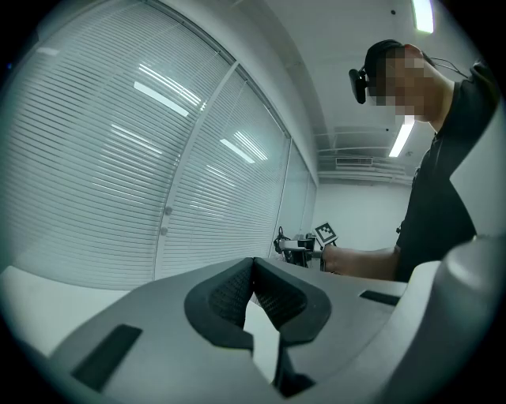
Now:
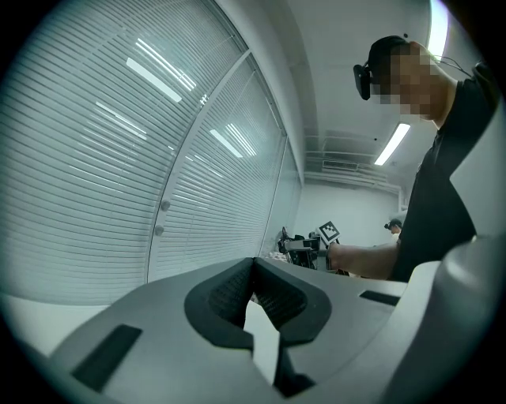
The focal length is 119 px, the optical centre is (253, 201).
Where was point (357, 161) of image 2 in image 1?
[371, 155]
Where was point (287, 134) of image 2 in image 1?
[291, 136]
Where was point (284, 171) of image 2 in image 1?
[292, 172]
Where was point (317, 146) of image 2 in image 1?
[328, 144]
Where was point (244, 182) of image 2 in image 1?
[246, 186]
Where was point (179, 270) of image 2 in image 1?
[183, 266]
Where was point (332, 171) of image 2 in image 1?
[347, 168]
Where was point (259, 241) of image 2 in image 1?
[268, 241]
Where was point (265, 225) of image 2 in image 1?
[274, 227]
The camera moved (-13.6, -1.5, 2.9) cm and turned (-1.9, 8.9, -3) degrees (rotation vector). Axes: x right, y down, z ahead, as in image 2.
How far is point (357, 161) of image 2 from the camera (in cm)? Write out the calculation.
Same point in image 1: (371, 155)
Lens distortion: too large to triangulate
Depth by eye ~ 307.1 cm
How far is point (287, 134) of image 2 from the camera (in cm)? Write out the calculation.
Same point in image 1: (291, 136)
Lens distortion: too large to triangulate
Depth by eye ~ 163.4 cm
